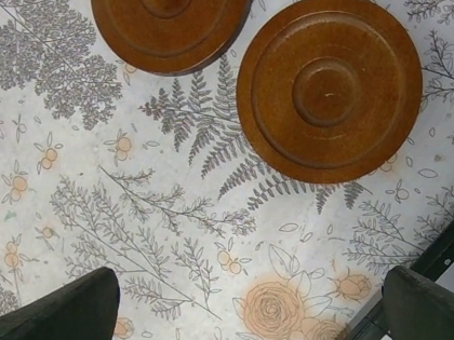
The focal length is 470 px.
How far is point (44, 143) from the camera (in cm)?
34.3
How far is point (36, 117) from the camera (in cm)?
34.2
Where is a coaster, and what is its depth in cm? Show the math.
Position in the image: (330, 90)
Opposite edges: (238, 89), (422, 89)
Apparent size = 422 - 238 = 184 px
Real size ≈ 10.7 cm
Depth = focal length × real size / apparent size = 470 × 10.7 / 184 = 27.3 cm
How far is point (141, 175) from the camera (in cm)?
32.6
